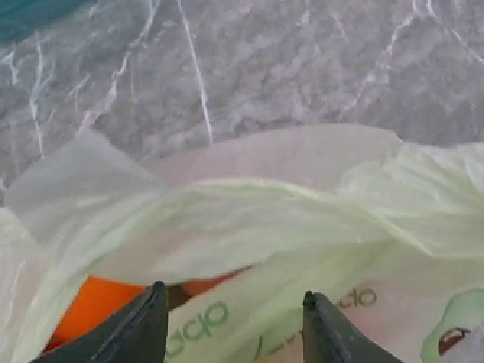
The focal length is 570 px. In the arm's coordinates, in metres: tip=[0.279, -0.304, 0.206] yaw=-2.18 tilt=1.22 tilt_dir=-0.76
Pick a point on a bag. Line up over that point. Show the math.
Bag: pixel (418, 235)
Going straight down, the gripper lands at: (177, 333)
Gap right in the image ~ 0.040 m
Gap up in the image ~ 0.016 m
Image right, in the arm's axes = (cos(yaw), sin(yaw)) = (cos(-2.18), sin(-2.18)) = (-0.572, -0.820)
Image up, in the arm's axes = (-sin(yaw), cos(yaw)) = (0.820, -0.572)
Move = gap right * image right + gap up * image up = 0.040 * (-0.572, -0.820) + 0.016 * (0.820, -0.572) = (-0.010, -0.042) m
Goal = tip + move = (0.279, -0.304) + (-0.010, -0.042) = (0.269, -0.346) m
Length of the move = sqrt((-0.010)**2 + (-0.042)**2) = 0.043 m
Lined up before the move (within 0.02 m)? 0.043 >= 0.02, so no
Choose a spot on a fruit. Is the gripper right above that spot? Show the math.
Fruit: pixel (468, 307)
Going straight down, the gripper lands at: (177, 333)
Gap right in the image ~ 0.160 m
Gap up in the image ~ 0.025 m
Image right, in the arm's axes = (cos(yaw), sin(yaw)) = (cos(-2.18), sin(-2.18)) = (-0.572, -0.820)
Image up, in the arm's axes = (-sin(yaw), cos(yaw)) = (0.820, -0.572)
Move = gap right * image right + gap up * image up = 0.160 * (-0.572, -0.820) + 0.025 * (0.820, -0.572) = (-0.071, -0.145) m
Goal = tip + move = (0.279, -0.304) + (-0.071, -0.145) = (0.208, -0.449) m
Length of the move = sqrt((-0.071)**2 + (-0.145)**2) = 0.161 m
Lined up (within 0.02 m)? 0.161 >= 0.02, so no
